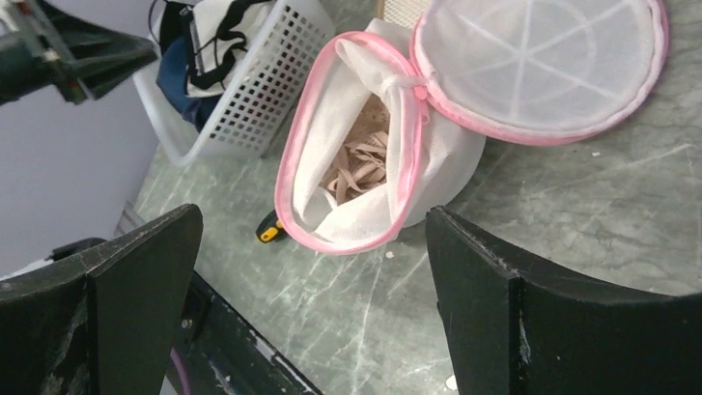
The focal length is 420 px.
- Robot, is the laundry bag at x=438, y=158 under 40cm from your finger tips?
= yes
